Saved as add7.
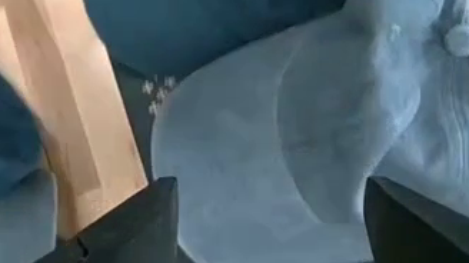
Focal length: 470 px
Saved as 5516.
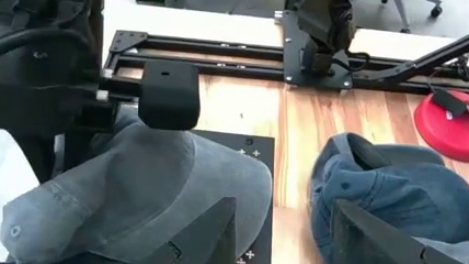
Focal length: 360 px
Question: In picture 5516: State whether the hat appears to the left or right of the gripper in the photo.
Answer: Left

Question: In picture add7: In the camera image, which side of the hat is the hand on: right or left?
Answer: Left

